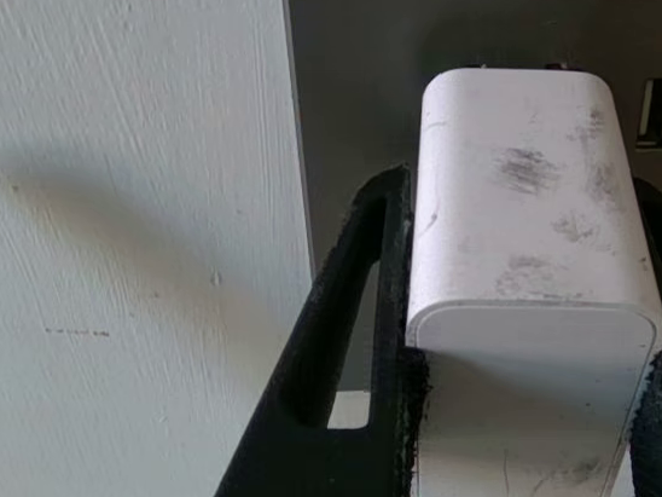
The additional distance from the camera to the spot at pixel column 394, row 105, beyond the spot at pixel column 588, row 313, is 40mm.
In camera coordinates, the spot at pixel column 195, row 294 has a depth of 160mm.
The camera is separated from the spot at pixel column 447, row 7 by 117mm.
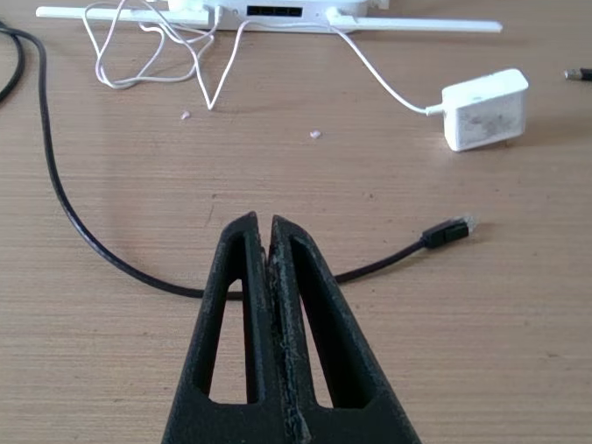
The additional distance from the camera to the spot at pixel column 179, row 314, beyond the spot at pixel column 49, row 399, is 48mm.
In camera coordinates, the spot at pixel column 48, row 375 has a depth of 300mm.
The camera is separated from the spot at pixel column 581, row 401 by 336mm.
